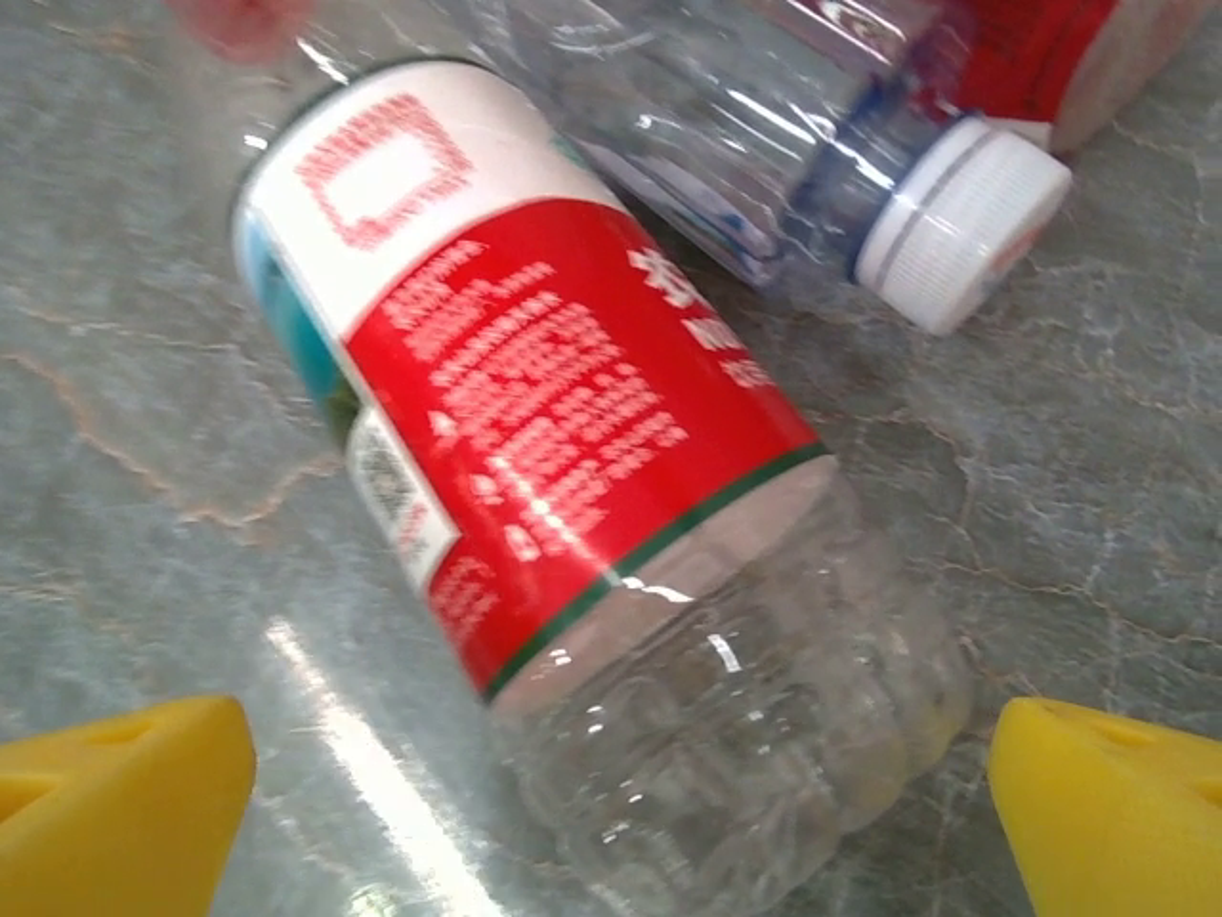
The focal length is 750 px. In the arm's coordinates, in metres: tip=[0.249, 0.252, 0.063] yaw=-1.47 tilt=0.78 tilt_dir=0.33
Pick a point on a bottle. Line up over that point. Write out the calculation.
Bottle: at (715, 673)
Spot straight below the gripper: (621, 733)
Error right in the image ≈ 0.012 m
Error up in the image ≈ 0.007 m
Image right, in the arm's axes = (cos(yaw), sin(yaw)) = (cos(-1.47), sin(-1.47)) = (0.101, -0.995)
Image up, in the arm's axes = (-sin(yaw), cos(yaw)) = (0.995, 0.101)
Move = error right · image right + error up · image up = 0.012 · (0.101, -0.995) + 0.007 · (0.995, 0.101) = (0.008, -0.011) m
New position = tip + move = (0.249, 0.252) + (0.008, -0.011) = (0.257, 0.241) m
Length of the move = √(0.008² + (-0.011)²) = 0.014 m
Already lined up (within 0.02 m)? 0.014 < 0.02, so yes
